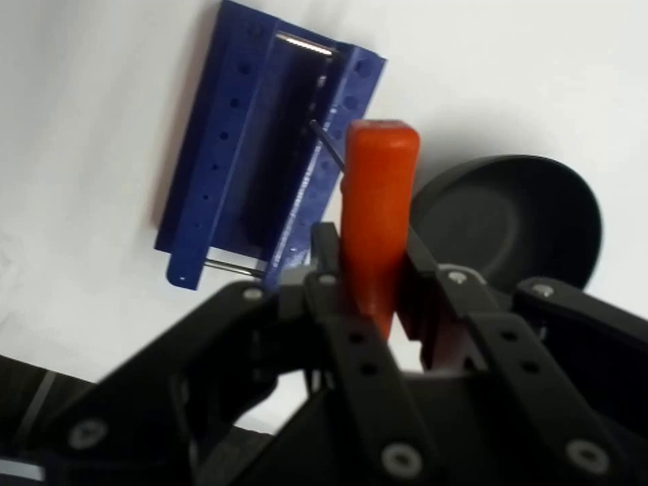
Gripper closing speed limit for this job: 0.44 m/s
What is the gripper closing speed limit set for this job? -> The gripper closing speed limit is 0.44 m/s.
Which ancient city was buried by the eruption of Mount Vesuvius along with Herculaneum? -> Pompeii was buried along with Herculaneum in AD 79.
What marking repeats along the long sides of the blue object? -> A row of small round holes runs along its long sides.
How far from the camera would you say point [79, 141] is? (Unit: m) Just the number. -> 0.349
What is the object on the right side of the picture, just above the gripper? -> It is a dark, round bowl.
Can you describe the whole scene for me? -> A black robotic gripper is holding an orange-red object over a white surface. Two other items sit on the surface, one blue and angular and the other dark and round. A darker area shows past the edge of the surface at the lower left.
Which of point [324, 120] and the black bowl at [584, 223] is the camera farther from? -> black bowl at [584, 223]
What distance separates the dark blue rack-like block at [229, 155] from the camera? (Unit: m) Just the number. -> 0.333
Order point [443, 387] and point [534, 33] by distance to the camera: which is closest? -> point [443, 387]
